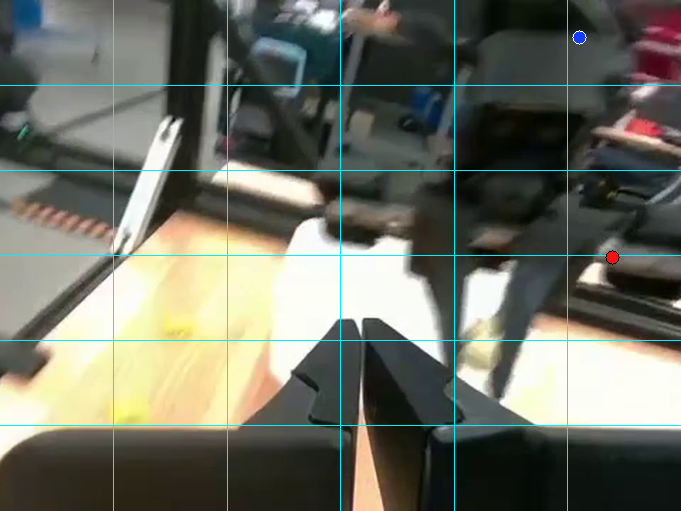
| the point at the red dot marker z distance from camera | 225mm. |
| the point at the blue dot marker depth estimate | 186mm. |
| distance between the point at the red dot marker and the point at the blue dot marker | 101mm. |
